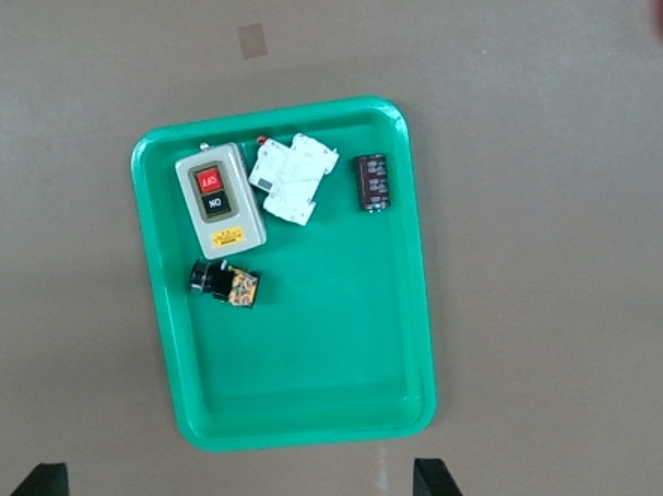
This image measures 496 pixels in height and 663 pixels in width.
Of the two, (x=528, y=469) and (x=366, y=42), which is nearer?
(x=366, y=42)

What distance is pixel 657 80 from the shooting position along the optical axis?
21.69 inches

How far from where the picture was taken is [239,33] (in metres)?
0.547

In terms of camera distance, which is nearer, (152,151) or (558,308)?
(152,151)

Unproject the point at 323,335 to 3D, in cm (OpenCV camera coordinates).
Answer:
(-0.9, 9.0, 59.6)

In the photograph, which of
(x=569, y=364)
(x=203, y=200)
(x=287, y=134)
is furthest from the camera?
(x=569, y=364)

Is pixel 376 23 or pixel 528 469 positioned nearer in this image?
pixel 376 23

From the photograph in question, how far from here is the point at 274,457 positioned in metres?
0.622

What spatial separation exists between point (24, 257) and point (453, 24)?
0.487 meters

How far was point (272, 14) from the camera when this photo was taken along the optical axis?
54.4 cm

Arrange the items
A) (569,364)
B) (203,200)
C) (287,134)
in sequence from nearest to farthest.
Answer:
(203,200)
(287,134)
(569,364)

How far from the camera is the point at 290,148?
53.2 cm

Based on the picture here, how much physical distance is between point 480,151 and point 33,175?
446 millimetres

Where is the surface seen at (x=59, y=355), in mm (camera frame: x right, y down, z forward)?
(-295, 117, 607)

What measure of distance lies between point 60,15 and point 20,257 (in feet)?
0.820

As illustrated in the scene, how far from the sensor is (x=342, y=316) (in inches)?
23.32

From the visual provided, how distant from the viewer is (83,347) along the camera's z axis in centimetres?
60.5

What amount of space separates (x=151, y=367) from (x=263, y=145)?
0.268 metres

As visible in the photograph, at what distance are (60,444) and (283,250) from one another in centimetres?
33.8

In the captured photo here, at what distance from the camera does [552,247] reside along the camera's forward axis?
0.578 meters

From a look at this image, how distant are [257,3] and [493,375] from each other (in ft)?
1.411

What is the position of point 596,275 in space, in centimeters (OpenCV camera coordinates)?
(25.3, 2.7, 58.2)

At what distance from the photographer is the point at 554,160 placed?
0.564 metres
